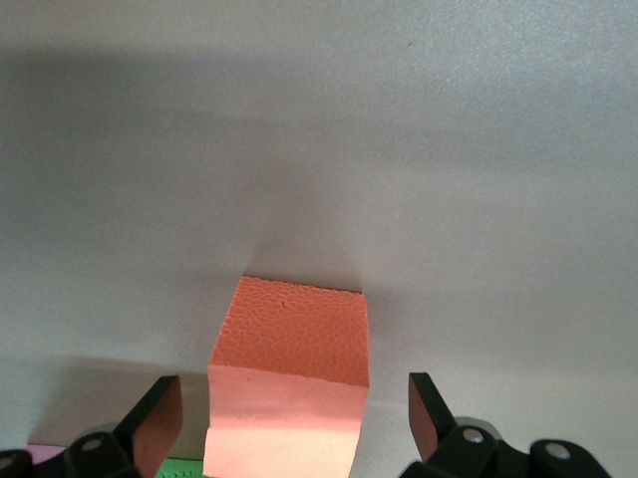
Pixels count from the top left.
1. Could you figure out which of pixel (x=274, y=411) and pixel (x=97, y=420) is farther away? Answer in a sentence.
Depth comparison of pixel (x=274, y=411) and pixel (x=97, y=420): the farther is pixel (x=97, y=420).
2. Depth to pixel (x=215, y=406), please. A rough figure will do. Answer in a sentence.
Measured from the camera, pixel (x=215, y=406) is 14 cm away.
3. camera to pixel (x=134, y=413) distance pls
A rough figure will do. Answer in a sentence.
Pixel (x=134, y=413) appears at a camera distance of 12 cm.
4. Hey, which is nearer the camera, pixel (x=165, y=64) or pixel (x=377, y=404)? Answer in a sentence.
From the camera's viewpoint, the closer of pixel (x=165, y=64) and pixel (x=377, y=404) is pixel (x=165, y=64).
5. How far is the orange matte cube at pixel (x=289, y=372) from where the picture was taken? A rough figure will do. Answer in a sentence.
The estimated depth of the orange matte cube at pixel (x=289, y=372) from the camera is 13 cm.
